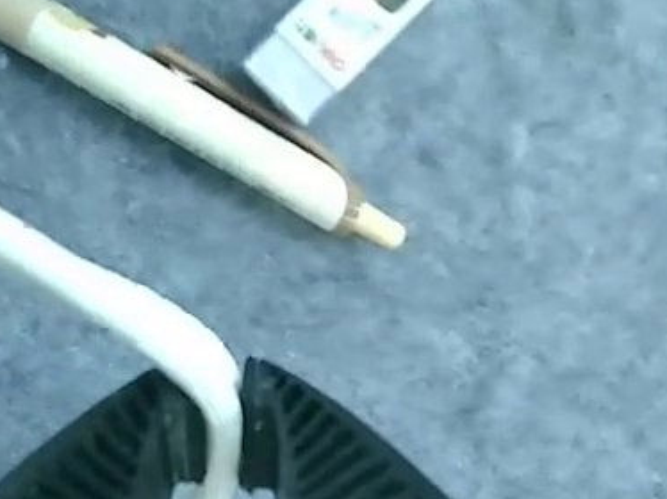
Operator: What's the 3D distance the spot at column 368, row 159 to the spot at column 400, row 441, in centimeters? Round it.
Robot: About 6 cm.
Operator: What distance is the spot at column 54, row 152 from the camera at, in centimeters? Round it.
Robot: About 15 cm.
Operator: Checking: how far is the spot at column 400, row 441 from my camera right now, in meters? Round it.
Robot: About 0.17 m.
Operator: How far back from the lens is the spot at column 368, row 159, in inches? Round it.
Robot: About 6 in.
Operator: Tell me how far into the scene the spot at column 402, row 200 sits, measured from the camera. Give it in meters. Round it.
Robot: About 0.16 m.
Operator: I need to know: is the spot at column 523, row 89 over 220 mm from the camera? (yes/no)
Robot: No.
